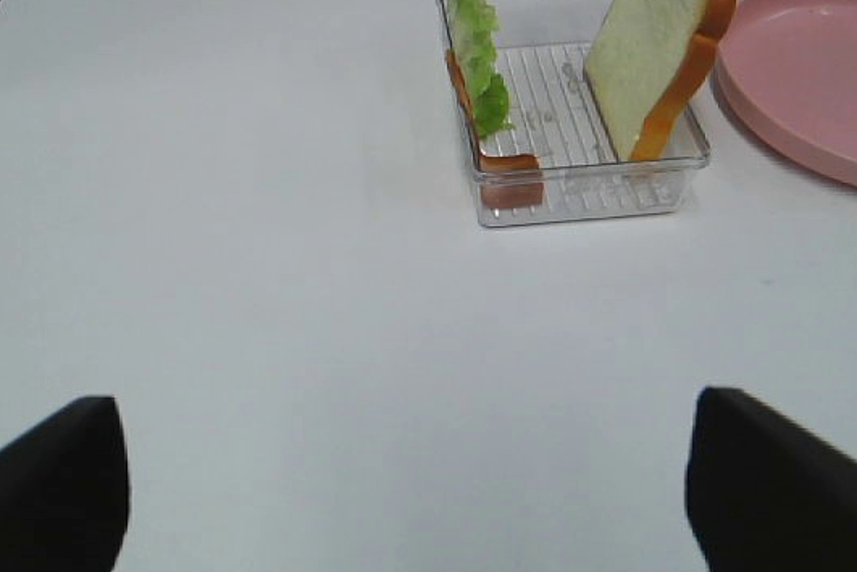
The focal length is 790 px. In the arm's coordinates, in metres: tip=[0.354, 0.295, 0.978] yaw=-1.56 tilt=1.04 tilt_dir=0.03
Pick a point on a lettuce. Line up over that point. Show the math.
Lettuce: at (475, 46)
Going straight down, the gripper lands: below the image
Error right in the image ≈ 0.041 m
Error up in the image ≈ 0.337 m
Image right, in the arm's axes = (cos(yaw), sin(yaw)) = (cos(-1.56), sin(-1.56)) = (0.011, -1.000)
Image up, in the arm's axes = (-sin(yaw), cos(yaw)) = (1.000, 0.011)
Move = error right × image right + error up × image up = 0.041 × (0.011, -1.000) + 0.337 × (1.000, 0.011) = (0.337, -0.037) m
New position = tip + move = (0.354, 0.295) + (0.337, -0.037) = (0.691, 0.258) m
Length of the move = √(0.337² + (-0.037)²) = 0.339 m
Lined up before moving (within 0.02 m)? 0.339 ≥ 0.02, so no
